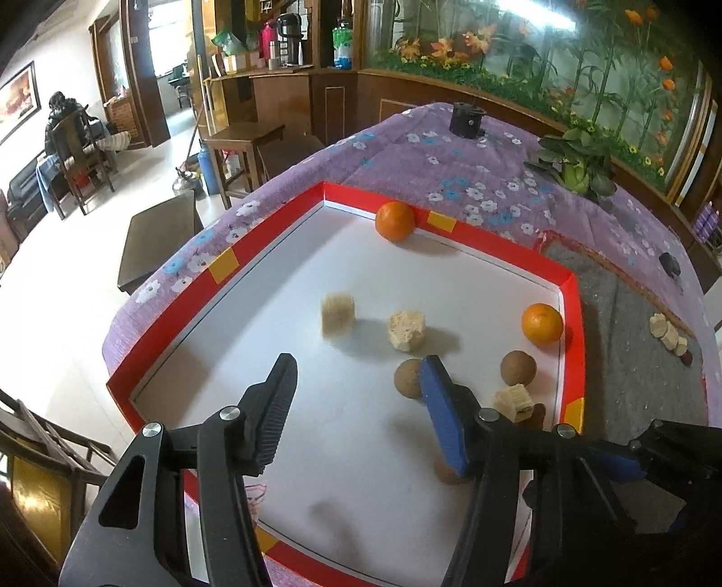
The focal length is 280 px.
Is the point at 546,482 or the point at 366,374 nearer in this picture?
the point at 546,482

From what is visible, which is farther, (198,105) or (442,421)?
(198,105)

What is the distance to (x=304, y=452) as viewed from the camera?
128mm

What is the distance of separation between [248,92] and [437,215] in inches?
84.38

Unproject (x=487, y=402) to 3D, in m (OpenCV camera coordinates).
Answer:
(0.079, 0.065, 0.147)

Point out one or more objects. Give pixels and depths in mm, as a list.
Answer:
- purple flowered cloth (474, 158): 384 mm
- red-rimmed white tray (217, 271): 185 mm
- black cylinder (468, 120): 422 mm
- pale banana chunk (337, 314): 166 mm
- green plant (578, 167): 321 mm

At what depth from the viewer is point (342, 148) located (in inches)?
13.78

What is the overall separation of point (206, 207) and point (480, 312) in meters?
1.77

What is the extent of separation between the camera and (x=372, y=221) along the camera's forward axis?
0.844ft

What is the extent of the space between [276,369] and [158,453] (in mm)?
57

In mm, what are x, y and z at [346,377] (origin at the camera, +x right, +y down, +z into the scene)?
(-6, 48, 158)

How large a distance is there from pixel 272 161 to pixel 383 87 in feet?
2.21

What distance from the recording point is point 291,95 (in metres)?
1.18

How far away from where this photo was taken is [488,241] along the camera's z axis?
22.2 cm

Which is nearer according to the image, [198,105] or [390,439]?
[390,439]

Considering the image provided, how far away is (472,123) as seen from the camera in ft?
1.39

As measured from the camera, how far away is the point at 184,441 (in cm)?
6.4

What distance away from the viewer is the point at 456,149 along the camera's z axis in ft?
1.31
